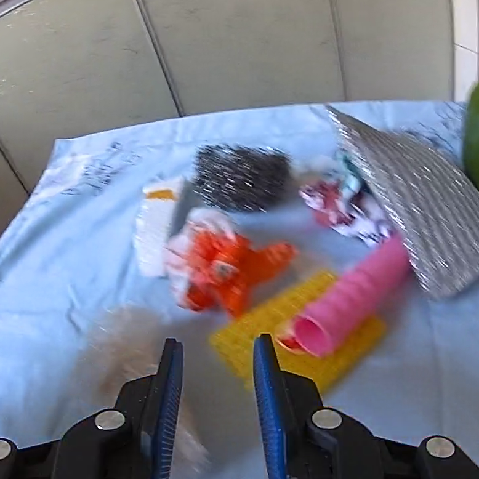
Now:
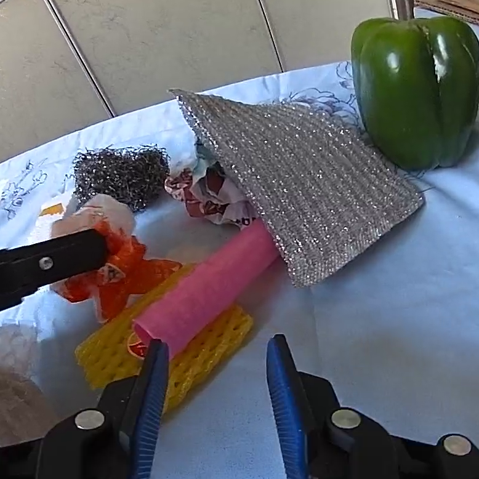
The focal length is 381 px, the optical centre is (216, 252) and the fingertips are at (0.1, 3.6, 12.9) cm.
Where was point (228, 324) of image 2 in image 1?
[366, 325]
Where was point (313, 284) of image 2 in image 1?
[437, 300]
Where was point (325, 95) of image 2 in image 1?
[429, 131]
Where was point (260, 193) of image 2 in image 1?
[403, 214]
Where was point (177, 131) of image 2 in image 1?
[287, 138]
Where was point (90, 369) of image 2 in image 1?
[234, 358]
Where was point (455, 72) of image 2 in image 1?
out of view
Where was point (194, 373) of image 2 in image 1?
[340, 365]
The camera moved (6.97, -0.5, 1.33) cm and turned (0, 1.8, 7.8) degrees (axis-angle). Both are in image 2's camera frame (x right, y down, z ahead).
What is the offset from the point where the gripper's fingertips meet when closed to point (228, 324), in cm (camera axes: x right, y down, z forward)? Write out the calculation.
Same point in image 1: (366, 325)
Lens distortion: too large to triangulate
Depth by eye ≈ 16.7 cm
Right of the camera = (x − centre x) × depth ÷ focal length = (228 − 216) × 16.7 ÷ 381 = 0.5 cm
Down from the camera = (y − centre y) × depth ÷ focal length = (324 − 252) × 16.7 ÷ 381 = 3.2 cm
Offset = (right, down, depth) − fingertips = (0.5, 3.2, 16.7) − (0.1, 3.6, 12.9) = (0.4, -0.4, 3.8) cm
If I closed now, would that point be between the fingertips? no
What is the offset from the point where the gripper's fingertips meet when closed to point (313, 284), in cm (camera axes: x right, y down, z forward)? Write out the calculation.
Same point in image 1: (437, 300)
Lens distortion: too large to triangulate
Depth by eye ≈ 16.5 cm
Right of the camera ≈ 4.3 cm
Down from the camera ≈ 1.5 cm
Offset = (right, down, depth) − fingertips = (4.3, 1.5, 16.5) − (0.1, 3.6, 12.9) = (4.2, -2.1, 3.6) cm
If I closed now, would that point be between the fingertips? no
